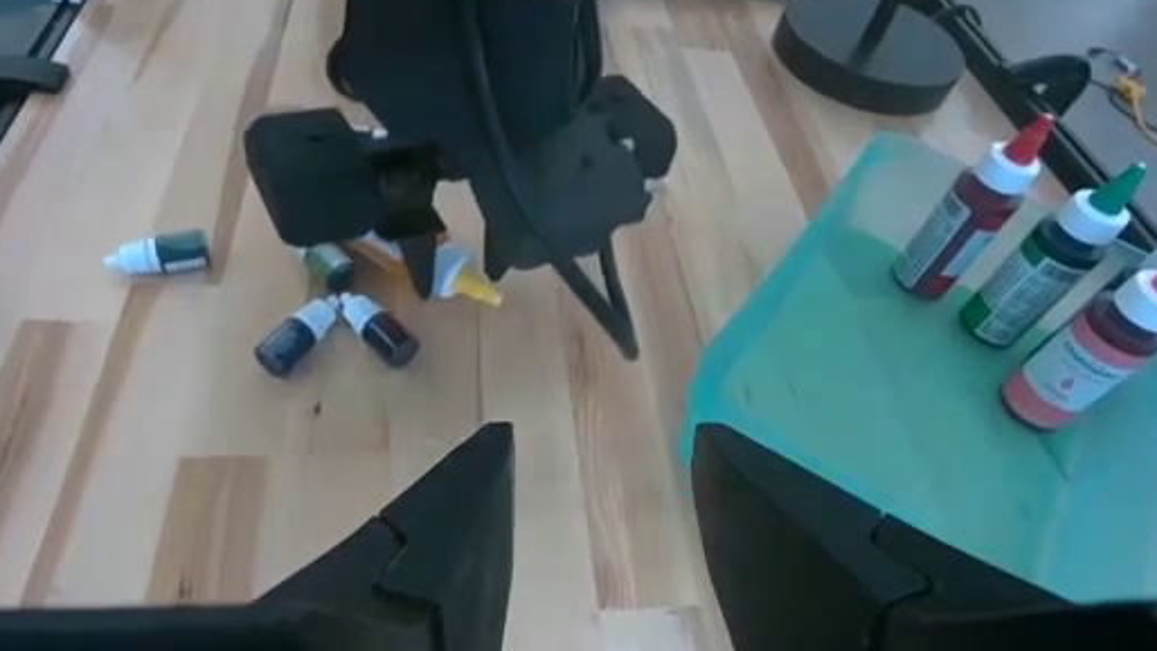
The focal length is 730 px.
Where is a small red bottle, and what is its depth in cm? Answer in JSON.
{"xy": [980, 199], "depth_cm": 38.8}
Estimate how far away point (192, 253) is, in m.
0.373
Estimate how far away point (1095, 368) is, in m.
0.350
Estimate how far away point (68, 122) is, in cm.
44.1
